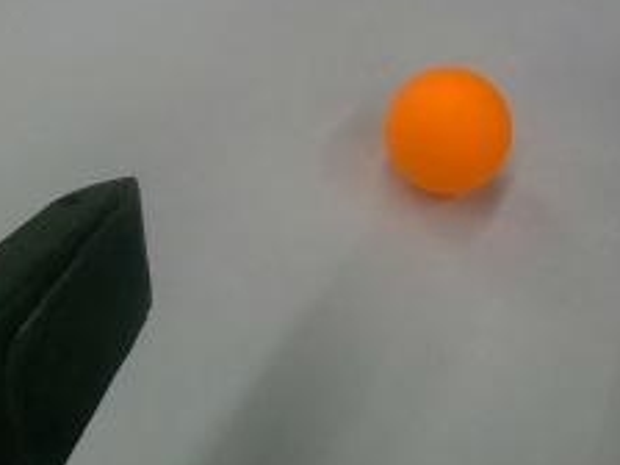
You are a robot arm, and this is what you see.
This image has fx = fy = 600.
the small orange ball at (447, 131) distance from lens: 7 inches
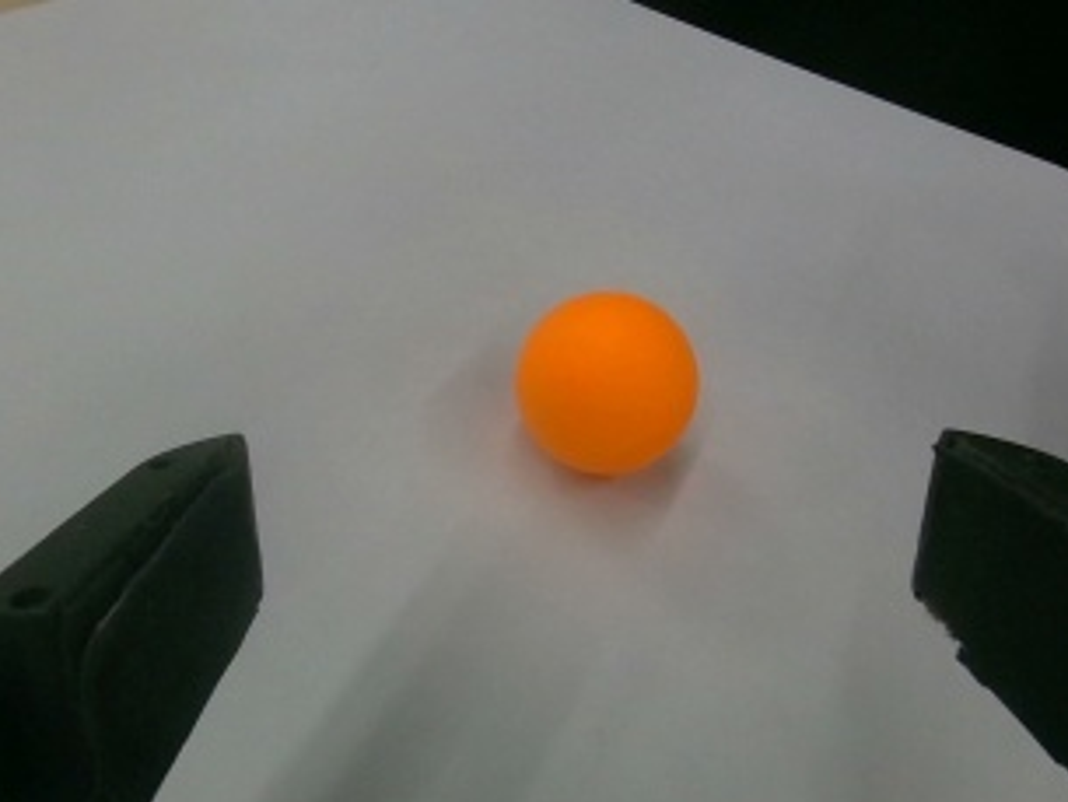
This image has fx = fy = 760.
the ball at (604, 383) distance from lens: 6 inches
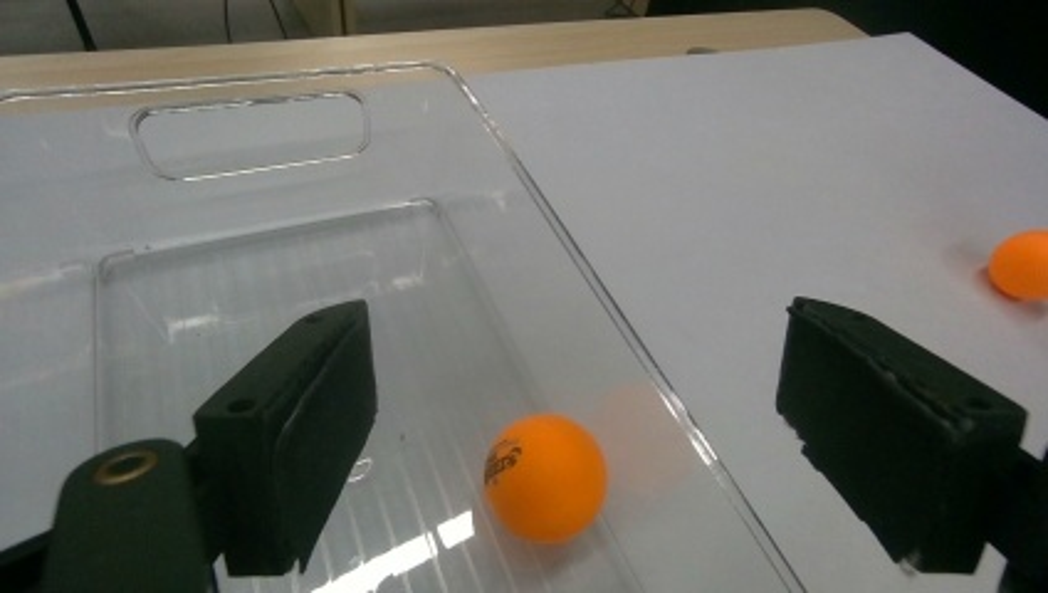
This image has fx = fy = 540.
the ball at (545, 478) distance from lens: 6 inches
